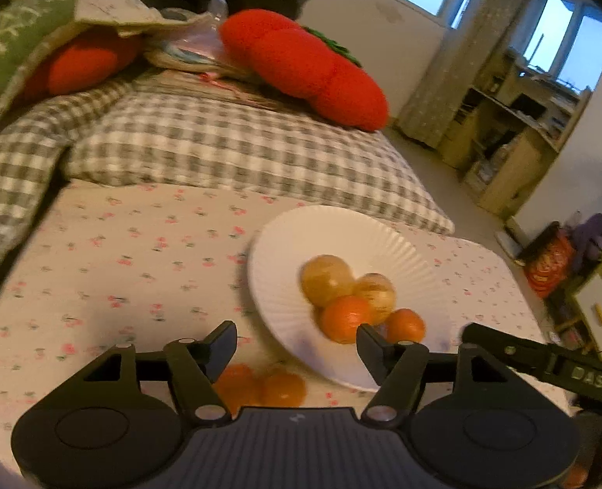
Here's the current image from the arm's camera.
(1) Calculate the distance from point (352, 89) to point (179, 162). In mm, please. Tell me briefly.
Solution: The distance separating point (352, 89) and point (179, 162) is roughly 291 mm.
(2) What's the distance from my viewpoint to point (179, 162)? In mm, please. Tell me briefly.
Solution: The scene depth at point (179, 162) is 313 mm.
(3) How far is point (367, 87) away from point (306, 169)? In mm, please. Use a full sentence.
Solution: The direct distance between point (367, 87) and point (306, 169) works out to 221 mm.
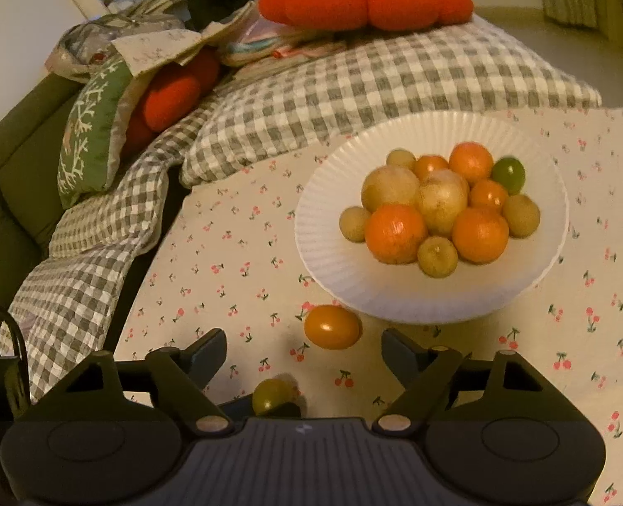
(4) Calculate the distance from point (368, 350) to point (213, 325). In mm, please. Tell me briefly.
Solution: The distance separating point (368, 350) and point (213, 325) is roughly 148 mm.
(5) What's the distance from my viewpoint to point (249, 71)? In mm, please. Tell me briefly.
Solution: The scene depth at point (249, 71) is 468 mm.
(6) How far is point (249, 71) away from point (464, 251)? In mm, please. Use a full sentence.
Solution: The direct distance between point (249, 71) and point (464, 251) works out to 479 mm.
